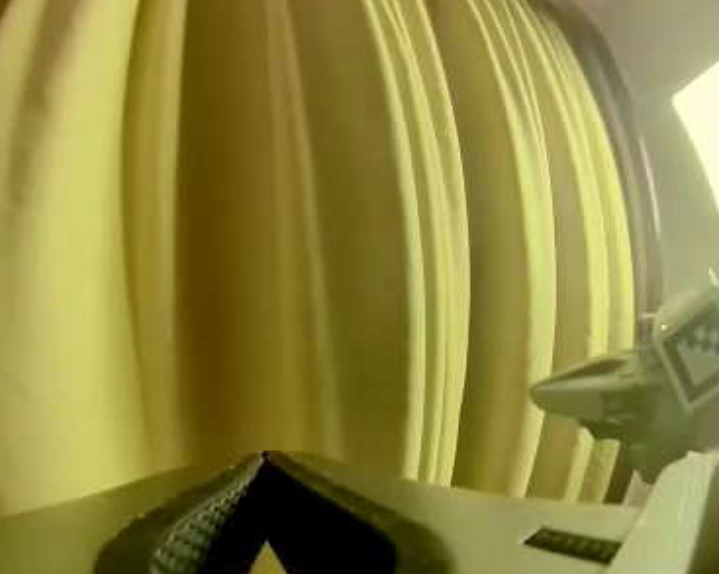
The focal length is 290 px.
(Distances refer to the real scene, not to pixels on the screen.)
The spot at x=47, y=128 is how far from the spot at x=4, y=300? roughly 6.1 in
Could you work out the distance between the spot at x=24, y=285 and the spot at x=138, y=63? roughly 11.2 in
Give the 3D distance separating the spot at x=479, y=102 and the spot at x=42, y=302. roughly 29.9 in
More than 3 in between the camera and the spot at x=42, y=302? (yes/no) yes
